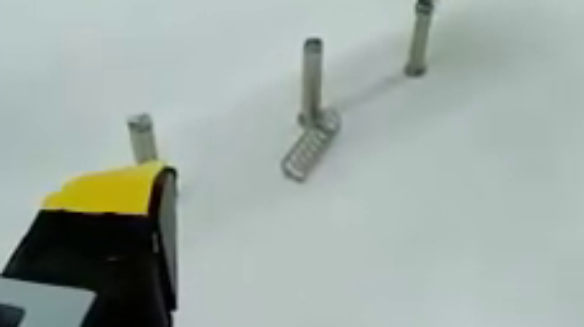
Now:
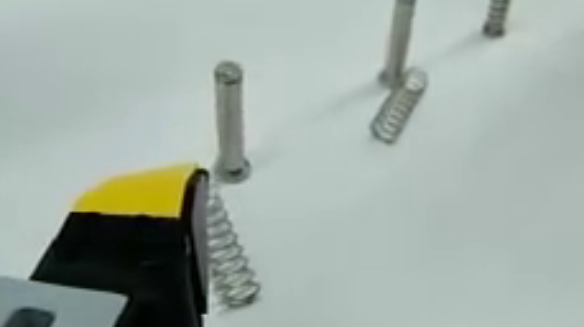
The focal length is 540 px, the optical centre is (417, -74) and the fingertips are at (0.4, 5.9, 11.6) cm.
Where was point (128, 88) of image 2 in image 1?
[77, 129]
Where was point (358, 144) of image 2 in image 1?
[275, 181]
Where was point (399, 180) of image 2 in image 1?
[317, 214]
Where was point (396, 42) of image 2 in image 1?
[309, 86]
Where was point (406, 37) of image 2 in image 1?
[318, 81]
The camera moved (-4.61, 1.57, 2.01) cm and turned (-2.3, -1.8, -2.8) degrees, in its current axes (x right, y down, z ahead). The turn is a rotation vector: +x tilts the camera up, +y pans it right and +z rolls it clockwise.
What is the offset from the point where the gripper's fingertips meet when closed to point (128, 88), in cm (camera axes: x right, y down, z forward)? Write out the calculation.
Same point in image 1: (77, 129)
Lens distortion: too large to triangulate
Depth by eye ≈ 25.3 cm
Right of the camera ≈ -15.6 cm
Down from the camera ≈ 8.7 cm
Offset = (right, down, depth) − fingertips = (-15.6, 8.7, 25.3) − (0.4, 5.9, 11.6) = (-16.0, 2.8, 13.7) cm
Would closing now pinch that exact spot? no
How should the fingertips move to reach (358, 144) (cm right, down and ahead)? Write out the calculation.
Same point in image 1: (275, 181)
Lens distortion: too large to triangulate
Depth by eye ≈ 25.2 cm
Right of the camera ≈ -2.9 cm
Down from the camera ≈ 10.8 cm
Offset = (right, down, depth) − fingertips = (-2.9, 10.8, 25.2) − (0.4, 5.9, 11.6) = (-3.3, 4.9, 13.6) cm
Would closing now pinch that exact spot? no
